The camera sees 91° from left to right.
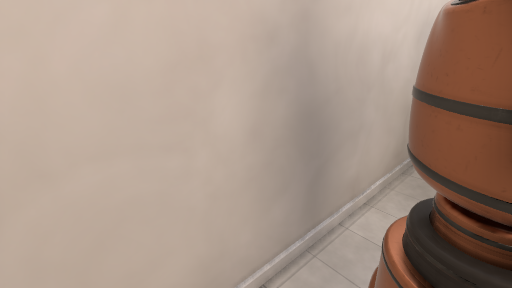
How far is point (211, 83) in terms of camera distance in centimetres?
71.2

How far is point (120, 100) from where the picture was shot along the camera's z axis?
0.572 m

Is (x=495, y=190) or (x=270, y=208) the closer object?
(x=495, y=190)

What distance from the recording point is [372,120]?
57.29 inches

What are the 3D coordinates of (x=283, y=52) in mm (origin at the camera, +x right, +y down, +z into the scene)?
(94, -313, 862)

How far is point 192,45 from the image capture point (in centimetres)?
64.8

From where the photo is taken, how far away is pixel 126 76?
567 millimetres

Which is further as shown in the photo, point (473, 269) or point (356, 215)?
point (356, 215)

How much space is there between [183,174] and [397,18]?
1.361 m

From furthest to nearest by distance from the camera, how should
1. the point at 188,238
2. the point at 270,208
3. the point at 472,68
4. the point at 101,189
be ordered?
the point at 270,208, the point at 188,238, the point at 101,189, the point at 472,68

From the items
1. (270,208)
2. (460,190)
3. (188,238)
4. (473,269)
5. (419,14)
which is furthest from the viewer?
(419,14)

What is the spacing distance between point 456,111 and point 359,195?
129.6 centimetres

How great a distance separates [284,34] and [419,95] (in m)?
0.493

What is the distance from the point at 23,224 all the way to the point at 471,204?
2.776 feet

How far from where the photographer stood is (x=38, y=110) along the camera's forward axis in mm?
484

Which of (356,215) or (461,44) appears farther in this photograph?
(356,215)

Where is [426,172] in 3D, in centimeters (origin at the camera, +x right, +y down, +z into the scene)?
(33.7, 5.6, 49.9)

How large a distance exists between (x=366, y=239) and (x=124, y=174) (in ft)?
4.109

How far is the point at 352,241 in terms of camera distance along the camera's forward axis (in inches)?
52.89

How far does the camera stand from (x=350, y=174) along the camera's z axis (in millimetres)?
1449

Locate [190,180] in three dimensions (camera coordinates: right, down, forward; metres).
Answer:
(-0.195, 0.108, 0.750)

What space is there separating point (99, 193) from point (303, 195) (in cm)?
84.0

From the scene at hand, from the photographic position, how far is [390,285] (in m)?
0.615
